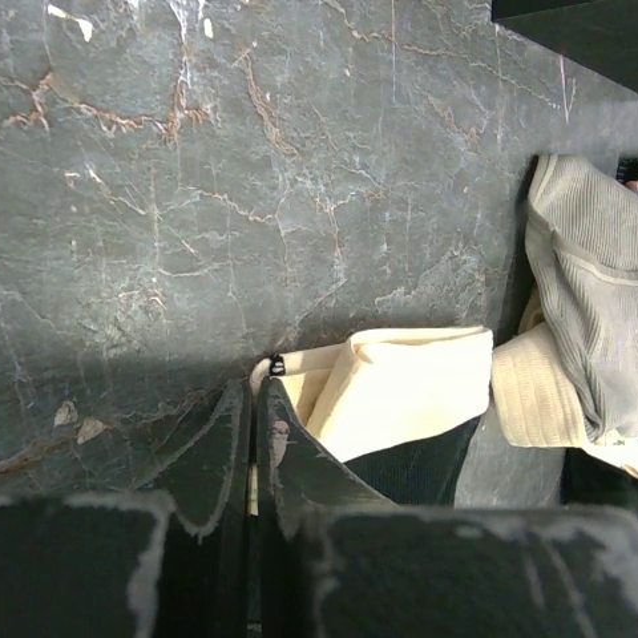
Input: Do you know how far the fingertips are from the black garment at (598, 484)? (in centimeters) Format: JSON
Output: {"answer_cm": 39.2}
